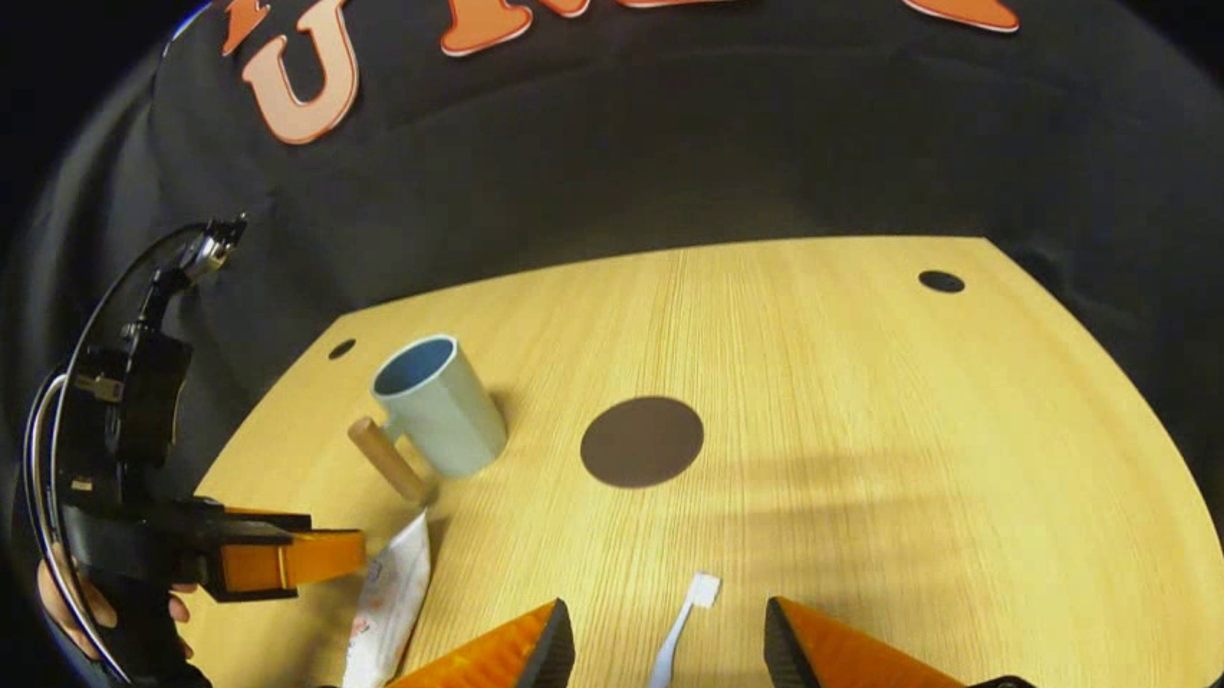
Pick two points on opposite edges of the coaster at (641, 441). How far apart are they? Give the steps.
True size ~ 8.1 cm
Edge pixels: (581, 442), (703, 442)
Apparent size = 703 - 581 = 122 px
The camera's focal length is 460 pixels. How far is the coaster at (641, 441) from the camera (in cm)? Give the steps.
Depth = focal length * true size / apparent size = 460 * 8.1 / 122 = 30.5 cm
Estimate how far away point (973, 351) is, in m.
0.301
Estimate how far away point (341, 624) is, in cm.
22.1
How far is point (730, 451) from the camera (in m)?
0.279
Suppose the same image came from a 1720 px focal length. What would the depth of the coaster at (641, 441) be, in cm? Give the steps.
Depth = focal length * true size / apparent size = 1720 * 8.1 / 122 = 114.2 cm
